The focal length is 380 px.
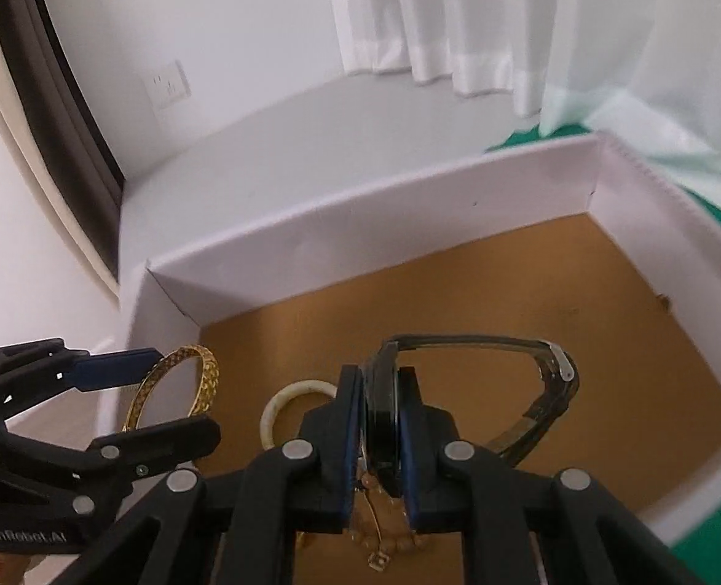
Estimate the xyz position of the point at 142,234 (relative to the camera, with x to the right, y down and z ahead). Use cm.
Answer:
(-36.1, -9.1, 54.2)

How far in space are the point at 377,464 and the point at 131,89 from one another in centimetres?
88.4

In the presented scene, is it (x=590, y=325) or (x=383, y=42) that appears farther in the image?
(x=383, y=42)

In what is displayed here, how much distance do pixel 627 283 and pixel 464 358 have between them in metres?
0.181

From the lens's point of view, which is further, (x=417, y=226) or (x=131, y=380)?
(x=417, y=226)

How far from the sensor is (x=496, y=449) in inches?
4.22

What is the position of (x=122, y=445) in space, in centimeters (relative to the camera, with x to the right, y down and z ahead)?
(-8.5, 5.5, 10.7)

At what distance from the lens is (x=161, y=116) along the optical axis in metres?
0.704

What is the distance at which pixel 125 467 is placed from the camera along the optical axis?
10.0cm

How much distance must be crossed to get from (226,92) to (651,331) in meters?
0.901

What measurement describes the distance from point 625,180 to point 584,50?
0.757 feet

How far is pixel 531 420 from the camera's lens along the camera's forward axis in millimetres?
110

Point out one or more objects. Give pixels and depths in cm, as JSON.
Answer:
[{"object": "dark wristwatch", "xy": [557, 373], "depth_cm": 11.4}]

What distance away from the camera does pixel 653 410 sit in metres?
0.217

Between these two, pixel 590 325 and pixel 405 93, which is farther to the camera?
pixel 405 93

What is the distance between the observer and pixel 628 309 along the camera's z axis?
0.277 m

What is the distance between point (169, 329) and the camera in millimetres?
308

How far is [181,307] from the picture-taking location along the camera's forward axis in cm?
33.9
